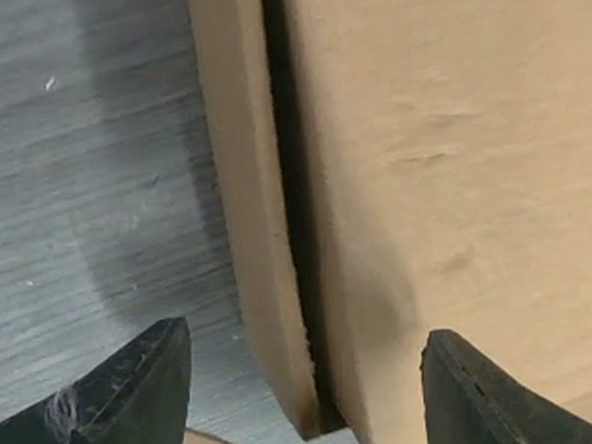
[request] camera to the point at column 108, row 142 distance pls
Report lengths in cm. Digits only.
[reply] 20.7
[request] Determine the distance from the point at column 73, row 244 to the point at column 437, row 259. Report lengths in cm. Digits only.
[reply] 10.6
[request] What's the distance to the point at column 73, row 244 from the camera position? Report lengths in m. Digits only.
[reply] 0.213
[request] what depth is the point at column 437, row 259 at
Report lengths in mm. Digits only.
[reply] 165
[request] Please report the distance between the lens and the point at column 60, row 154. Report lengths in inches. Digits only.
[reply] 8.0
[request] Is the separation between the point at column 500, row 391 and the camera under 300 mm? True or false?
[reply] True
